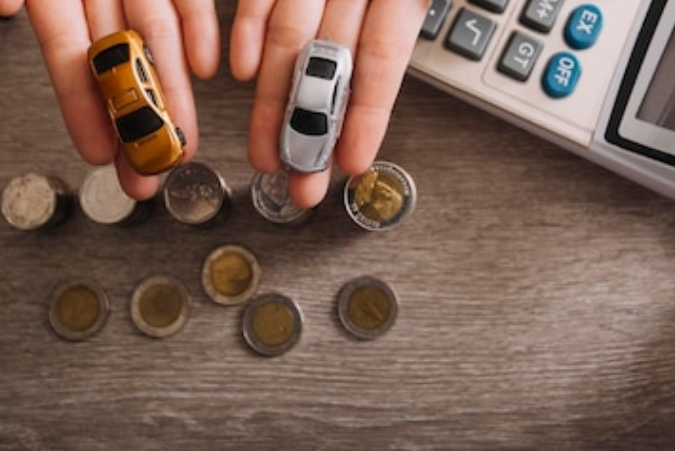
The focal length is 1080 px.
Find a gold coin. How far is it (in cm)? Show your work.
Pixel: (381, 196)
Edge pixels: (347, 212), (413, 181)
Span in pixels = sqrt((413 - 347)^2 + (212 - 181)^2) = 73 px
Real span: about 2.6 cm
Depth = focal length * real span / span in pixels = 1080 * 2.6 / 73 = 38.5 cm
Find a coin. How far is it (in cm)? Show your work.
Pixel: (109, 198)
Edge pixels: (84, 177), (139, 221)
Span in pixels = sqrt((139 - 84)^2 + (221 - 177)^2) = 70 px
Real span: about 2.5 cm
Depth = focal length * real span / span in pixels = 1080 * 2.5 / 70 = 38.6 cm
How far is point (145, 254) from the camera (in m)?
0.386
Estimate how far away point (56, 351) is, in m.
0.383
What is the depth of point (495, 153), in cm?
38.9
